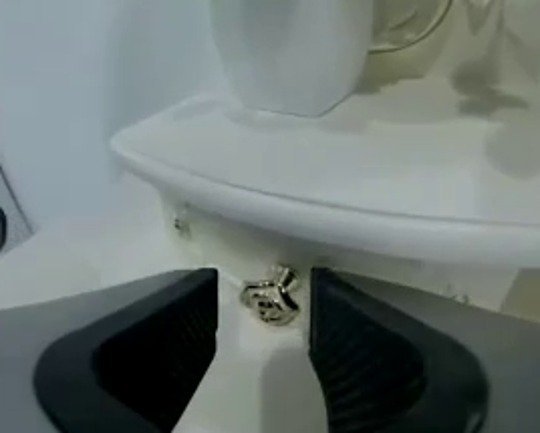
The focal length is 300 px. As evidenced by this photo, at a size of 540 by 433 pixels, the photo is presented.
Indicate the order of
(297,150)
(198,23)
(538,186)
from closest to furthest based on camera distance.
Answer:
(538,186), (297,150), (198,23)

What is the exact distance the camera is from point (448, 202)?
0.08m

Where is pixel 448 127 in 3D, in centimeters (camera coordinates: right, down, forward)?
(7.3, -3.2, 11.0)

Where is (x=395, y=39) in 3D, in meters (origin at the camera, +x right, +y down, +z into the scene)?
(0.073, -0.095, 0.144)

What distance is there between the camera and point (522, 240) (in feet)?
0.22

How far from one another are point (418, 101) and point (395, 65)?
0.04m

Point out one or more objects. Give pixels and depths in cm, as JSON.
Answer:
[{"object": "raised shelf", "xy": [466, 188], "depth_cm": 8.2}]

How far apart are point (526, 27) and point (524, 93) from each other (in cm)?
3.7

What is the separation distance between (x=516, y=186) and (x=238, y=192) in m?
0.09

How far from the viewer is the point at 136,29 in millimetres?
254

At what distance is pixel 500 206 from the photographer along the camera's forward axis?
7.4 centimetres

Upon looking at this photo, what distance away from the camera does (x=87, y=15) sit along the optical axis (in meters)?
0.27

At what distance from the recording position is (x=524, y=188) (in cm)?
7.6

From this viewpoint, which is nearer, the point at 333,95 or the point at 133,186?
the point at 333,95

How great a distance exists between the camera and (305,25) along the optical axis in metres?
0.10

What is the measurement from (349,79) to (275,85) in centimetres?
3.7

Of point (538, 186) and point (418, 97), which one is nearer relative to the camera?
point (538, 186)

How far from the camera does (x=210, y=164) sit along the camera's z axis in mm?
109
